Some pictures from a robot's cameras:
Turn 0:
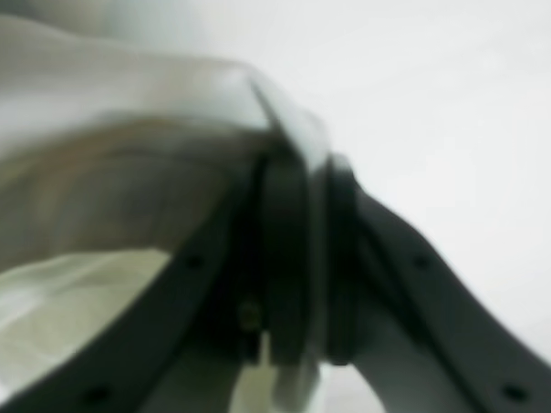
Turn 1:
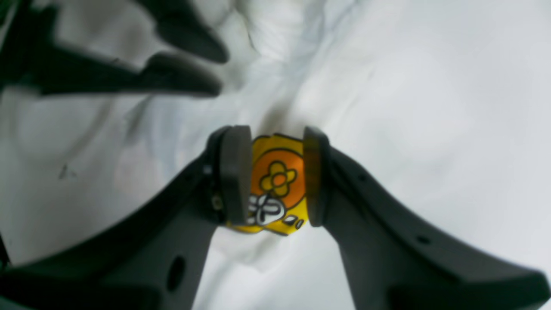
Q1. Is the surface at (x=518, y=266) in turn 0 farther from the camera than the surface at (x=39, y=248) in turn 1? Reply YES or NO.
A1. YES

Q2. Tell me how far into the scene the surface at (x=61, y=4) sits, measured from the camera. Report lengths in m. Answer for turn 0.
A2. 0.634 meters

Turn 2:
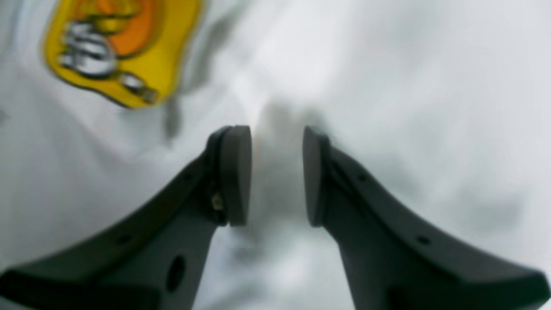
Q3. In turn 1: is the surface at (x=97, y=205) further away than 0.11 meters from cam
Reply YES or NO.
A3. YES

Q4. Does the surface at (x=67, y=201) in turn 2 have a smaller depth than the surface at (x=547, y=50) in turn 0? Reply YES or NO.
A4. YES

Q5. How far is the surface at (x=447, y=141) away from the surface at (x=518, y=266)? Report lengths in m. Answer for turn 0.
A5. 0.193 meters

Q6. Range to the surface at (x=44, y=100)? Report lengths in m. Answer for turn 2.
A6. 0.188 meters

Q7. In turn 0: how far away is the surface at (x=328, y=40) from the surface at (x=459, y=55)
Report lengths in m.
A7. 0.145 meters

